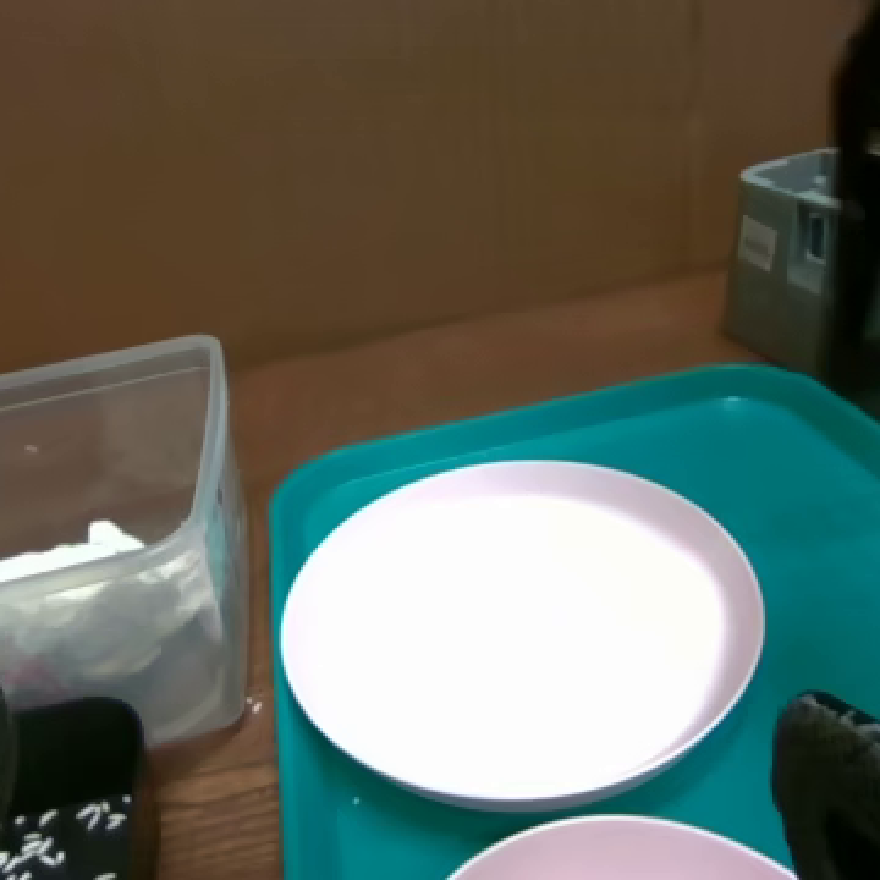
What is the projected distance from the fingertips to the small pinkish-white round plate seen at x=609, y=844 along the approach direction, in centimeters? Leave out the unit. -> 6.4
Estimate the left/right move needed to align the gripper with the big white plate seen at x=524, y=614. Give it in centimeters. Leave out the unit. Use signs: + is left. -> -5.3
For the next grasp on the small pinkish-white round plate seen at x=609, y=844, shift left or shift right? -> right
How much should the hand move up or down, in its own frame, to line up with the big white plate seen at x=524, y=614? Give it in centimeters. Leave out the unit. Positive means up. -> -13.8
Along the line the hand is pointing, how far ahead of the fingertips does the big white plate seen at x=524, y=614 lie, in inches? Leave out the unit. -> 7.7
